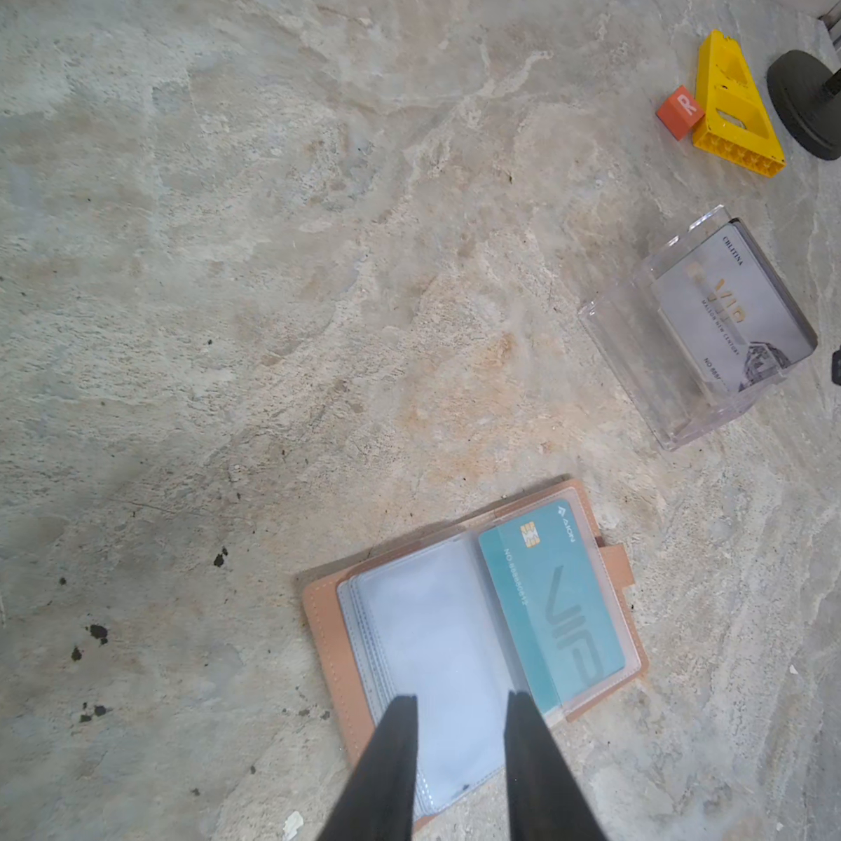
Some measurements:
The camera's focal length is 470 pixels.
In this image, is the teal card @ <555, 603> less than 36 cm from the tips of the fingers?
Yes

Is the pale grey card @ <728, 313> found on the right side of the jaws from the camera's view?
Yes

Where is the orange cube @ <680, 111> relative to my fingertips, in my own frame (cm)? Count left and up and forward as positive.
-17.4, 14.1, 38.8

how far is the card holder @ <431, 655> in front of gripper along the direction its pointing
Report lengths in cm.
7.9

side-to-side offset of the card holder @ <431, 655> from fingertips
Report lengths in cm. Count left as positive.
1.4

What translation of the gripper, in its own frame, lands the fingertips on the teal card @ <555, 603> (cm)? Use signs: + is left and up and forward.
-4.4, -8.3, 11.1

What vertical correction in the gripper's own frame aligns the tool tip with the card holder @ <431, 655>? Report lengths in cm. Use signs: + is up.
-7.8

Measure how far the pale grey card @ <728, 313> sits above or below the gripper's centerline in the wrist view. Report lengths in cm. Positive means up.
2.5

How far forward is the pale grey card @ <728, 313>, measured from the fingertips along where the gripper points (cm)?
22.5

